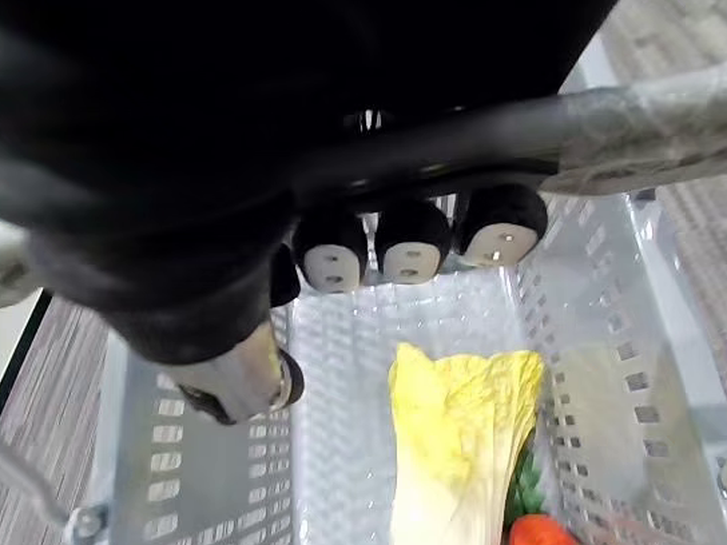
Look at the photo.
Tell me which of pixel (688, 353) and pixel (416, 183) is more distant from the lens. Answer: Pixel (688, 353)
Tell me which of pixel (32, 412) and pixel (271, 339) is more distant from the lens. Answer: Pixel (32, 412)
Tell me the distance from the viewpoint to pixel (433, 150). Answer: 7.1 cm
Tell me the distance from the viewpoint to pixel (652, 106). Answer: 6.7 cm
